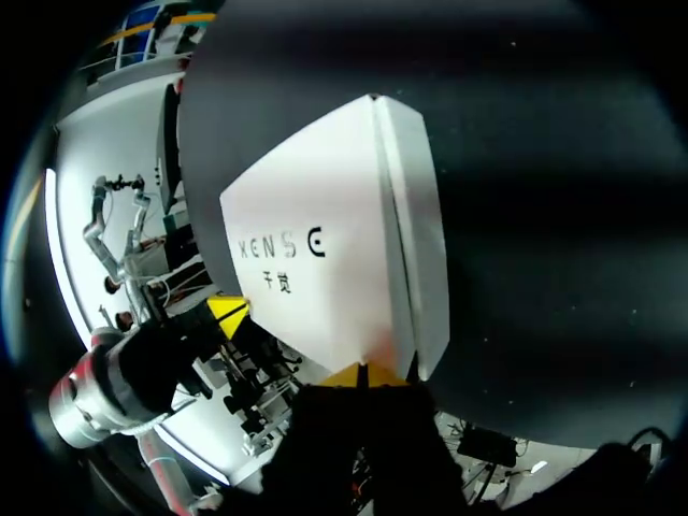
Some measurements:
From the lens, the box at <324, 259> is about 10.4 centimeters away.
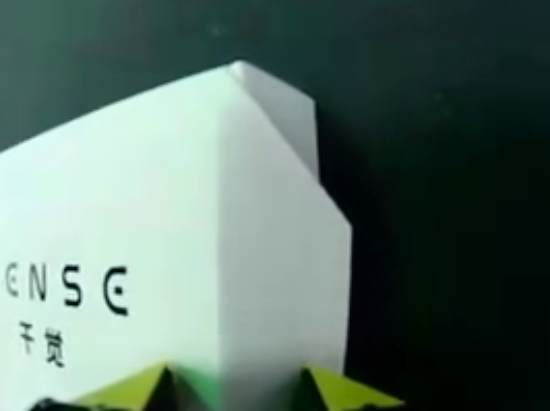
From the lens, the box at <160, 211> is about 10.8 centimeters away.
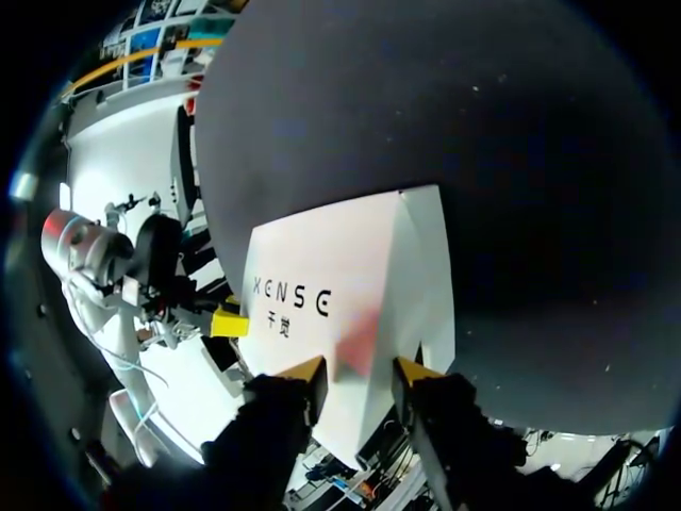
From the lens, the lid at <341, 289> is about 11.3 centimeters away.
